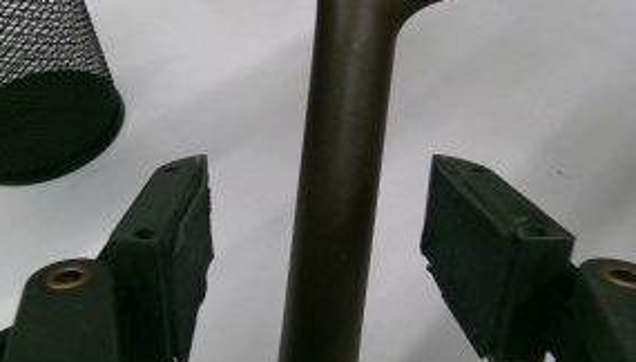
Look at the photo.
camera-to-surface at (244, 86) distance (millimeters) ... 267
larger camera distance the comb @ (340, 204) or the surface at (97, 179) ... surface at (97, 179)
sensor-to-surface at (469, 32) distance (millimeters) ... 305
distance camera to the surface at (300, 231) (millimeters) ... 96
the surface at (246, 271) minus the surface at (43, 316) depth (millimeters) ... 128
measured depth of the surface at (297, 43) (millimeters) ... 296
